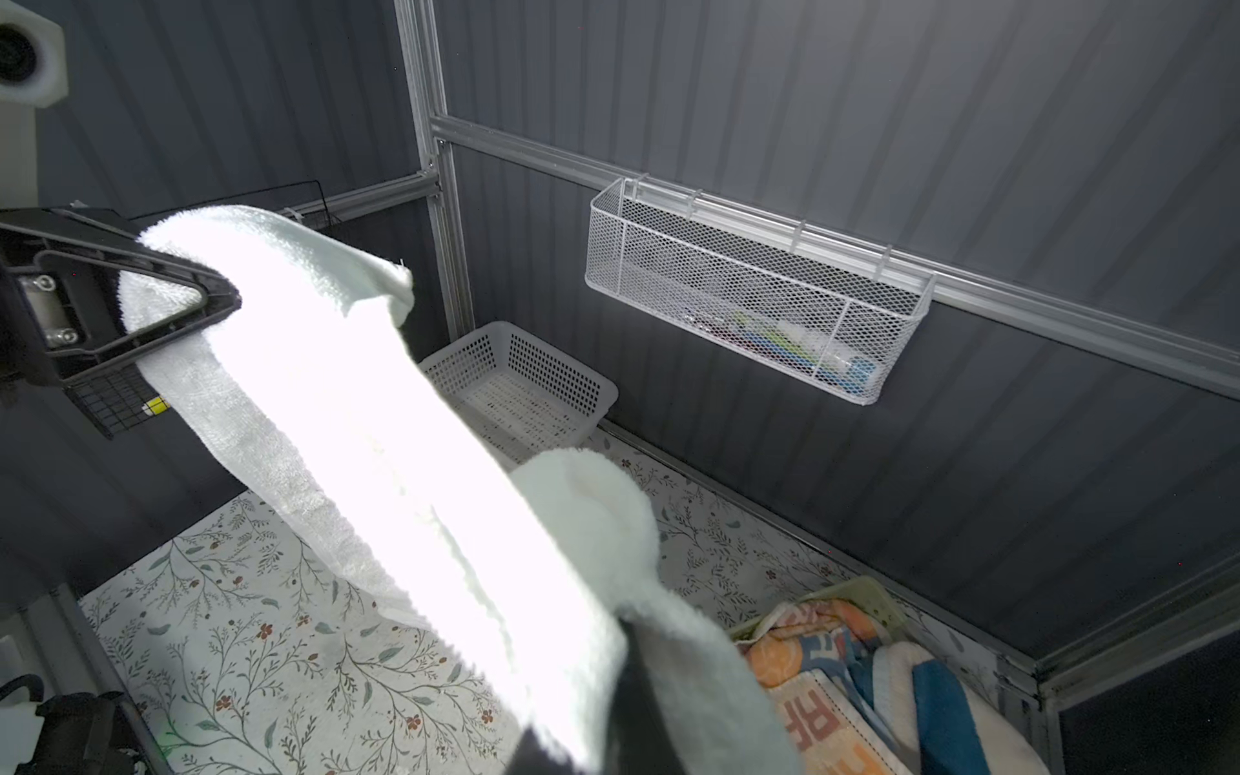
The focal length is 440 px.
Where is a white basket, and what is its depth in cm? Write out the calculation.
Location: (824, 321)
Opposite edges: (590, 223), (906, 343)
Size in pixels = √((906 − 590)² + (343 − 223)²) = 338 px
Real size ≈ 38.1 cm
Depth = focal length × real size / size in pixels = 440 × 38.1 / 338 = 49.6 cm
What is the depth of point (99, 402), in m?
0.467
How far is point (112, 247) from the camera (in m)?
0.182
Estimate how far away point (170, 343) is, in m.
0.202
